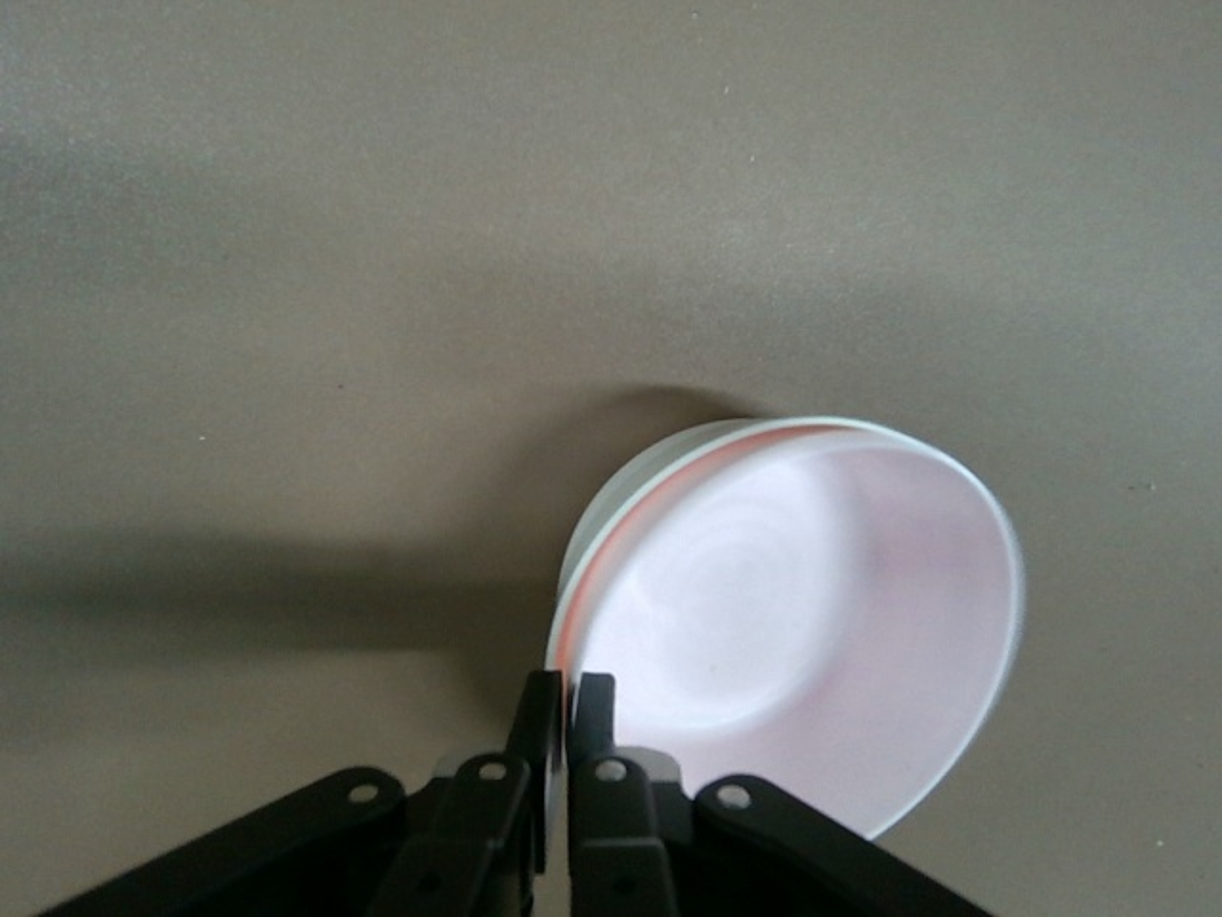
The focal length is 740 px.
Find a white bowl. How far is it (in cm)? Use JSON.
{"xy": [795, 587], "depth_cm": 20.3}
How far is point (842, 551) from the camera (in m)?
0.202
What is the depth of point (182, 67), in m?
0.149
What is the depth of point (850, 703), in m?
0.204
